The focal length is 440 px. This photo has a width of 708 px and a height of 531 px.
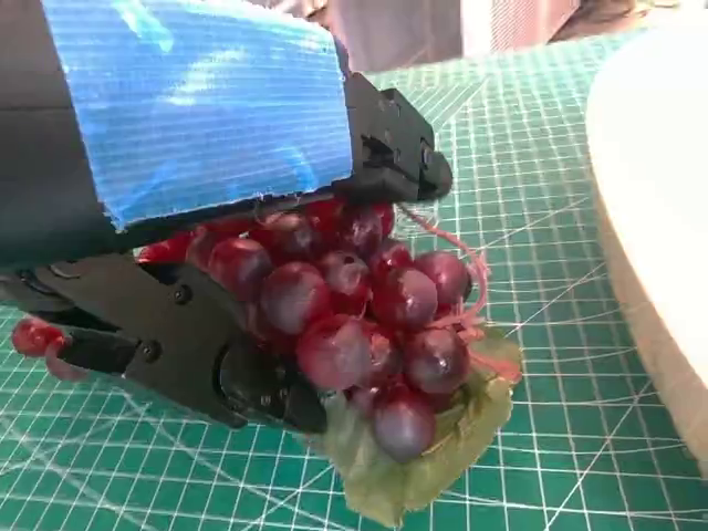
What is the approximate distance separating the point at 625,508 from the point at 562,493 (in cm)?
1.4

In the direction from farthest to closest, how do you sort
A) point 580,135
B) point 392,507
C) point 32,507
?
point 580,135 → point 32,507 → point 392,507

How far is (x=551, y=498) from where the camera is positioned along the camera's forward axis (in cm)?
11.0

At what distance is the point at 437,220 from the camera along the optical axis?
20.2 centimetres

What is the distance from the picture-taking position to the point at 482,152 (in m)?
0.24

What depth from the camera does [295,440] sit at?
0.446 feet

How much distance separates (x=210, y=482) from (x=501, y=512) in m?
0.08

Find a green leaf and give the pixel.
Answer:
(426,454)

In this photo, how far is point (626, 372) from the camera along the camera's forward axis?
5.10 inches

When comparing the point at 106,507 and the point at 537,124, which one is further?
the point at 537,124

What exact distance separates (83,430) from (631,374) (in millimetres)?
185

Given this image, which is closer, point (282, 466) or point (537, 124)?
point (282, 466)

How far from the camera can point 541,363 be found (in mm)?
138

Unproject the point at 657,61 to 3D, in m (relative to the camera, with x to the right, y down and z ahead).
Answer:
(0.113, -0.077, 0.159)

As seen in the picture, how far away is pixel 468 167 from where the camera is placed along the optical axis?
0.23m

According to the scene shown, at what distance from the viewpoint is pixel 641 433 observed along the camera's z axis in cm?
11.6

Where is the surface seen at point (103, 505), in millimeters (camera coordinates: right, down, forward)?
(-78, 74, 134)
